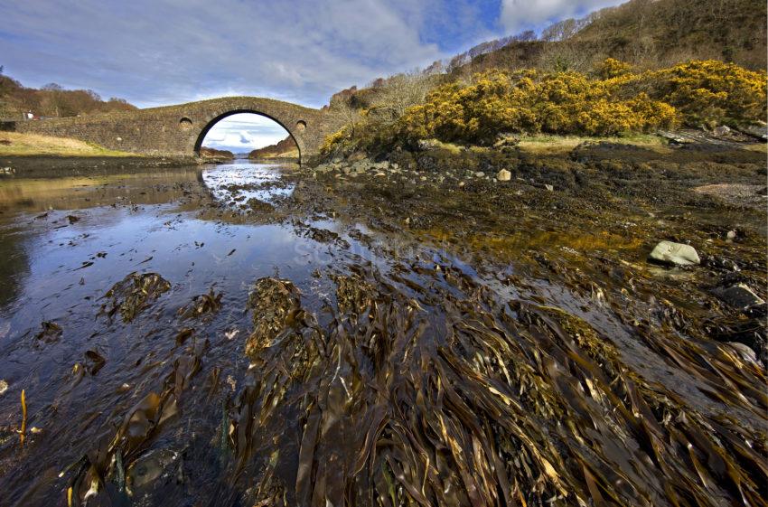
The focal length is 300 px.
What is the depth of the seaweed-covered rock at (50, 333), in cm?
319.1
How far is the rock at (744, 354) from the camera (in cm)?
301.0
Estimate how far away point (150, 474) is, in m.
1.885
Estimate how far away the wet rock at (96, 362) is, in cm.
278.1
